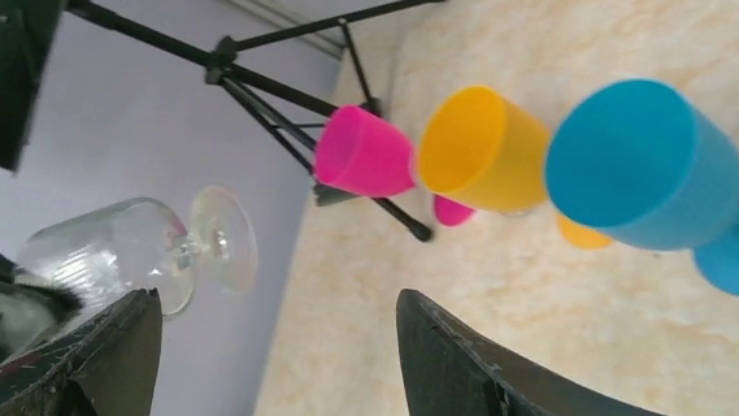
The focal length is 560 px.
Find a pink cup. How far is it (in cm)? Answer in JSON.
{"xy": [364, 150], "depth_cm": 52.5}
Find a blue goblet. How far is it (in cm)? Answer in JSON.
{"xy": [647, 182], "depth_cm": 32.6}
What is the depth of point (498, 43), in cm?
64.4
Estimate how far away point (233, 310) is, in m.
0.934
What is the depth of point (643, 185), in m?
0.327
